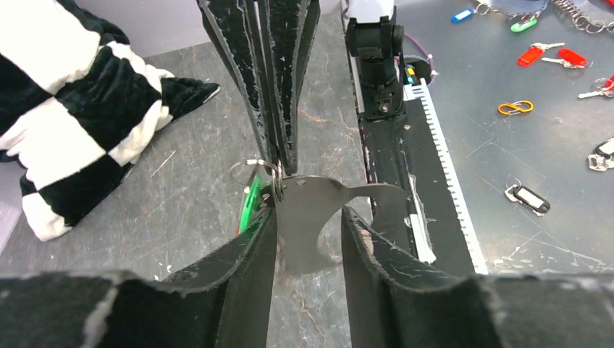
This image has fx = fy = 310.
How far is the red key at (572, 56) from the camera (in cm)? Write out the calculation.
True span ≈ 4.8 cm
Opposite edges: (559, 49), (584, 64)
Span in the image = √((584 − 559)² + (64 − 49)²) = 29 px
Distance from the camera = focal length × true span / span in the image = 310 × 4.8 / 29 = 51.3 cm
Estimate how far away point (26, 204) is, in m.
0.557
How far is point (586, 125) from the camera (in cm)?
46.5
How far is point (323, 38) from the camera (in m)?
0.710
